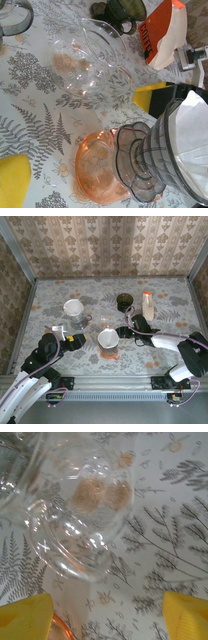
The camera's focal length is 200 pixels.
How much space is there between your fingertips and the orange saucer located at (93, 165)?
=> 22.2 centimeters
